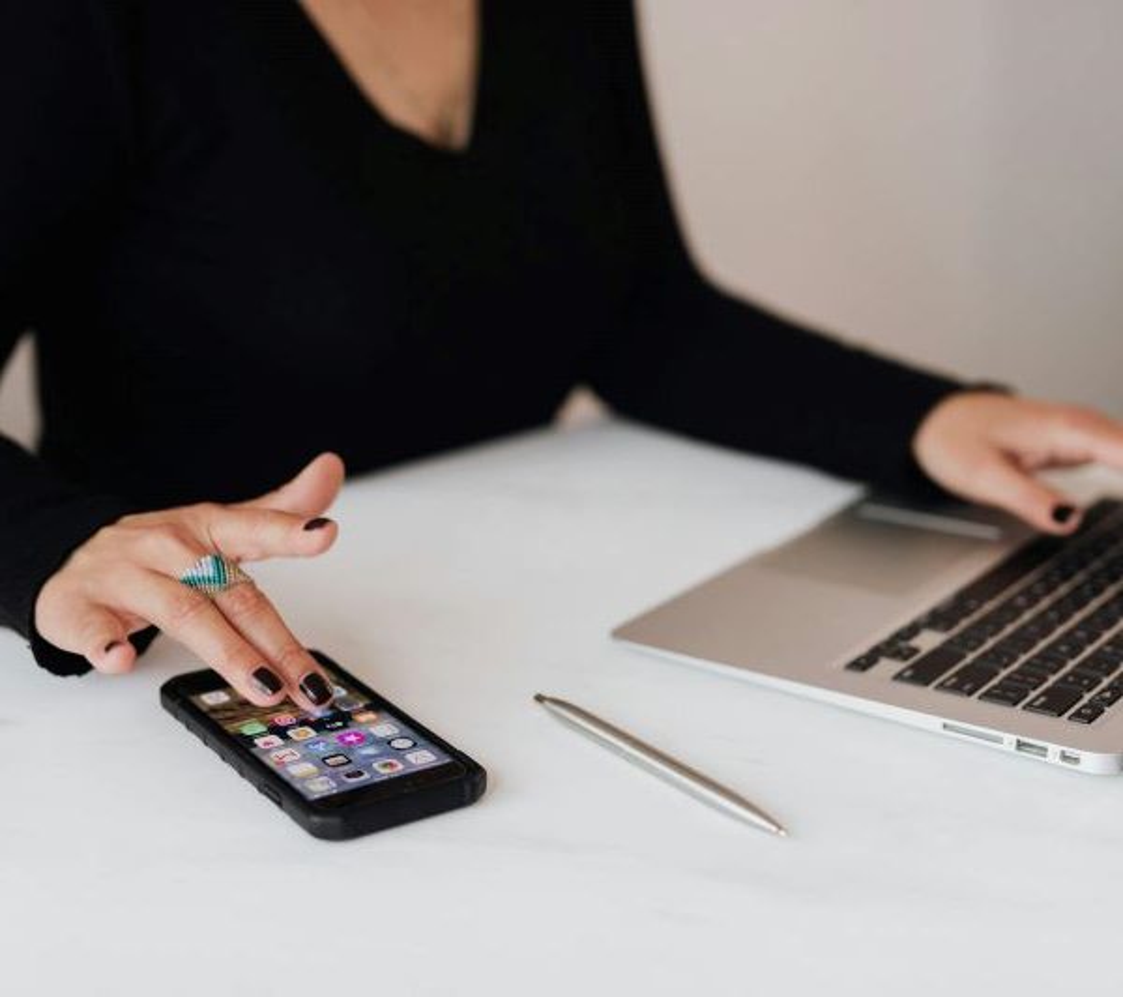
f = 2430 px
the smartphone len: 13.5 cm
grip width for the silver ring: 1.8 cm
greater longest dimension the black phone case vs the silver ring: the black phone case
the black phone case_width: 6.4 cm
